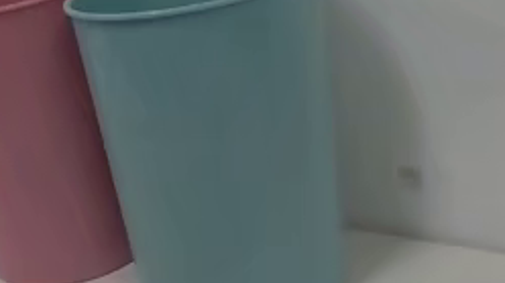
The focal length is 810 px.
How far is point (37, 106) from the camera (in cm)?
57.8
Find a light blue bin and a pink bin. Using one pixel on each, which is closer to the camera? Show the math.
Light blue bin: pixel (214, 110), depth ≈ 46.4 cm
Pink bin: pixel (7, 80), depth ≈ 56.8 cm
Depths: 46.4 < 56.8
Answer: light blue bin
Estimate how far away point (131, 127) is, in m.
0.49
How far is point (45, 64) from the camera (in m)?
0.56
